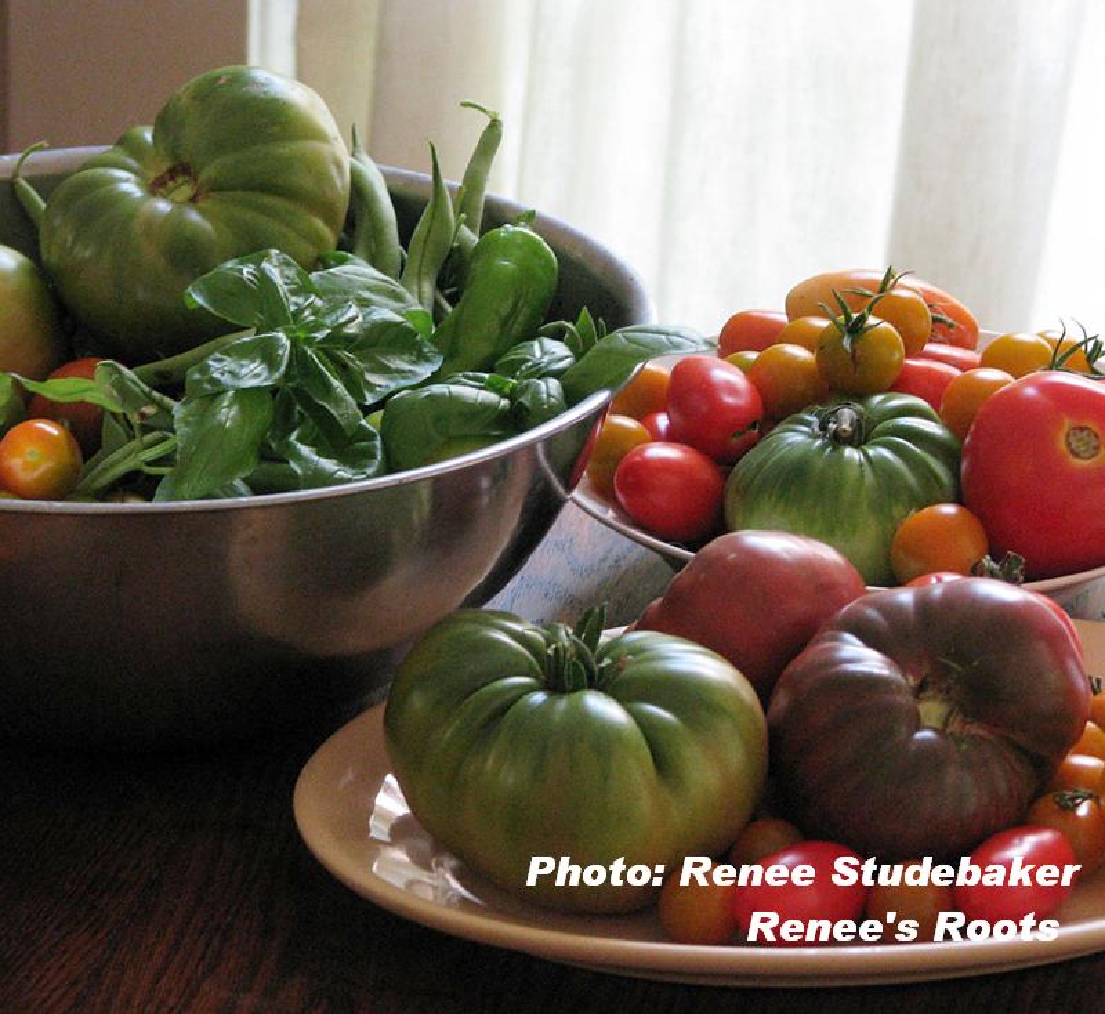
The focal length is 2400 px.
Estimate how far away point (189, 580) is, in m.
0.650
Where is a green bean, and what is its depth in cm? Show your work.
Pixel: (474, 189)
Edges: (457, 281), (489, 109)
Apparent span = sqrt((489 - 457)^2 + (281 - 109)^2) = 175 px
Real span: about 6.4 cm
Depth = focal length * real span / apparent span = 2400 * 6.4 / 175 = 87.8 cm
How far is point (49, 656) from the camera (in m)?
0.663
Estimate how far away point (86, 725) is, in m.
0.685
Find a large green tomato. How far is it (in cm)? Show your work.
Pixel: (572, 750)
Edges: (384, 725), (763, 778)
Apparent span = sqrt((763 - 384)^2 + (778 - 725)^2) = 383 px
Real span: about 10.1 cm
Depth = focal length * real span / apparent span = 2400 * 10.1 / 383 = 63.3 cm
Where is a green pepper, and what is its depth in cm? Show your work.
Pixel: (499, 299)
Edges: (448, 376), (536, 234)
Apparent span = sqrt((536 - 448)^2 + (376 - 234)^2) = 167 px
Real span: about 5.6 cm
Depth = focal length * real span / apparent span = 2400 * 5.6 / 167 = 80.5 cm
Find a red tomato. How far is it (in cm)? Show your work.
Pixel: (801, 895)
Edges: (735, 912), (861, 861)
Apparent span = sqrt((861 - 735)^2 + (912 - 861)^2) = 136 px
Real span: about 3.5 cm
Depth = focal length * real span / apparent span = 2400 * 3.5 / 136 = 61.8 cm
